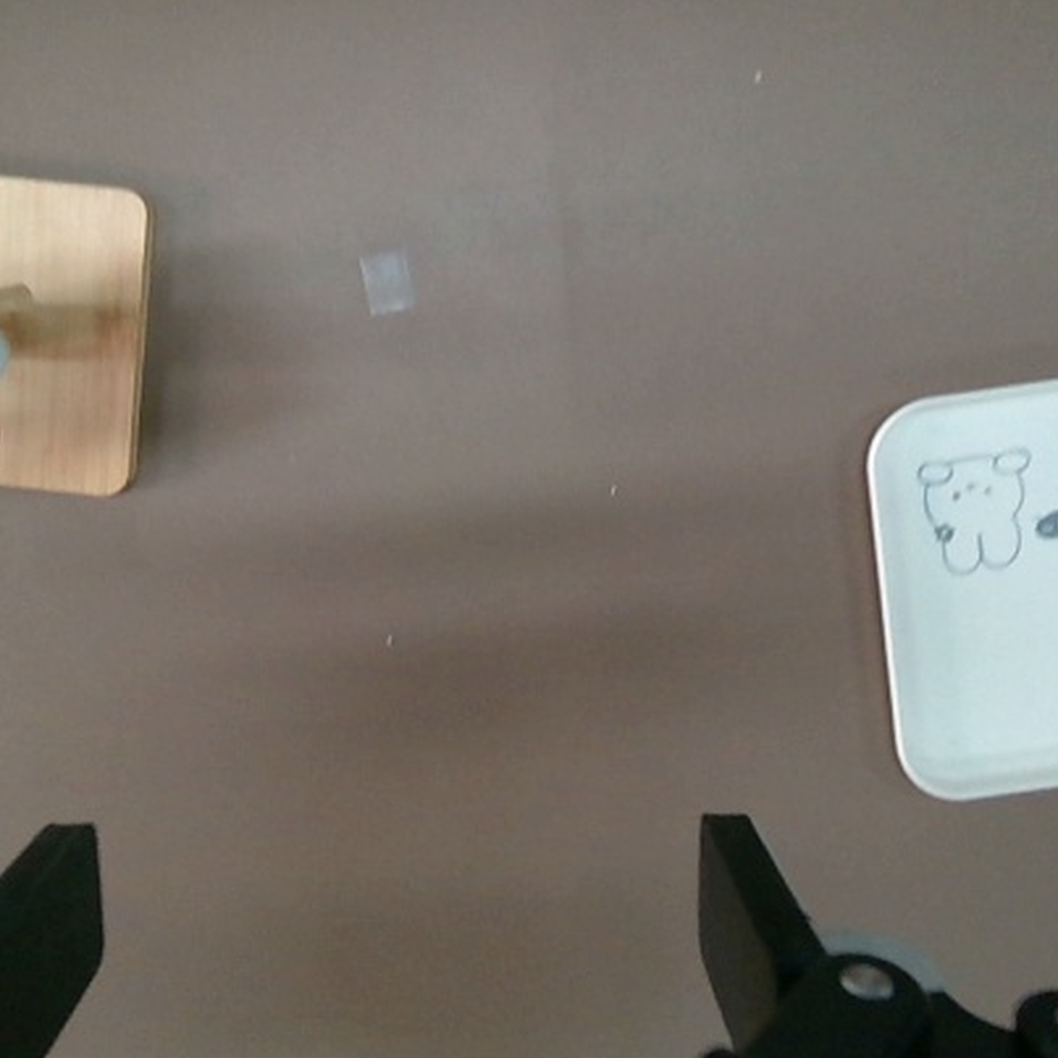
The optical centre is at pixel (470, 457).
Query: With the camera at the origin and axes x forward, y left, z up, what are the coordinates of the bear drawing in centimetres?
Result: (53.7, -26.6, -2.1)
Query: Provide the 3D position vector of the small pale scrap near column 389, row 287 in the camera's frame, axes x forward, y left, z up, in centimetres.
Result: (53.0, 4.2, 8.9)
